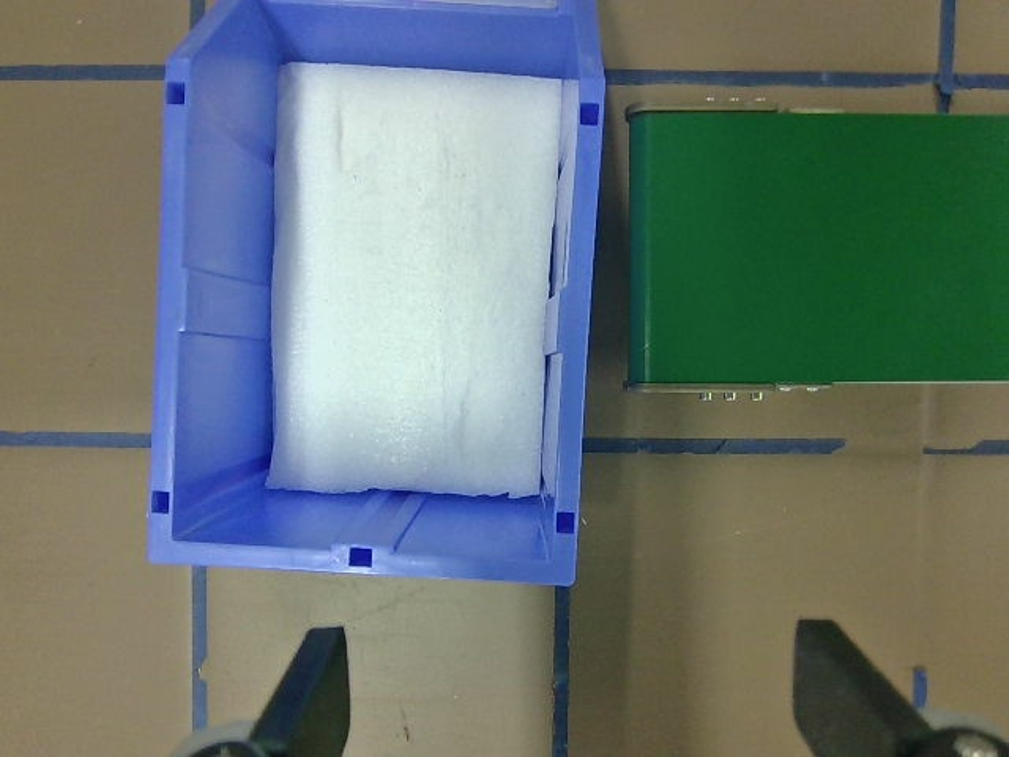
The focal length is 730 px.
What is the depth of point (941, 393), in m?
0.479
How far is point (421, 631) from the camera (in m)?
0.484
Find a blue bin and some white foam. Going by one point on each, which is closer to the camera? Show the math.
Blue bin: at (215, 516), depth ≈ 37.9 cm
White foam: at (418, 174), depth ≈ 44.1 cm
Comparison: 37.9 < 44.1
Answer: blue bin
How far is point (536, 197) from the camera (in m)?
0.441
